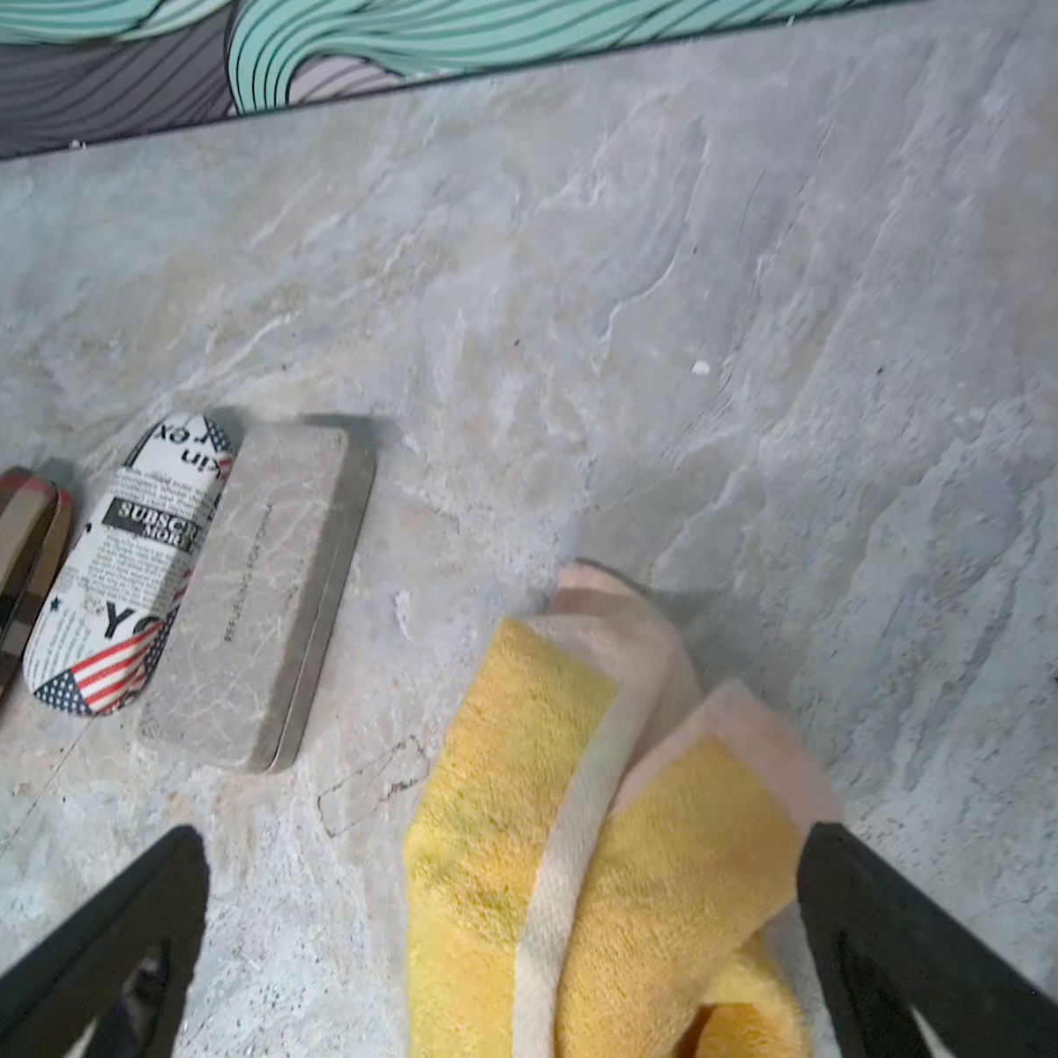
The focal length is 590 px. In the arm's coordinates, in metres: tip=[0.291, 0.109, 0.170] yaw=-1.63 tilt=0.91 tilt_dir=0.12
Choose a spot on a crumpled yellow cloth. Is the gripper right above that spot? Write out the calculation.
Crumpled yellow cloth: pixel (666, 872)
Spot straight below the gripper: (578, 845)
Offset right in the image ≈ 0.024 m
Offset up in the image ≈ -0.007 m
Image right, in the arm's axes = (cos(yaw), sin(yaw)) = (cos(-1.63), sin(-1.63)) = (-0.059, -0.998)
Image up, in the arm's axes = (-sin(yaw), cos(yaw)) = (0.998, -0.059)
Move = offset right × image right + offset up × image up = 0.024 × (-0.059, -0.998) + (-0.007) × (0.998, -0.059) = (-0.008, -0.024) m
Goal = tip + move = (0.291, 0.109) + (-0.008, -0.024) = (0.283, 0.085) m
Distance to move = √((-0.008)² + (-0.024)²) = 0.025 m
Lined up (within 0.02 m)? 0.025 ≥ 0.02, so no
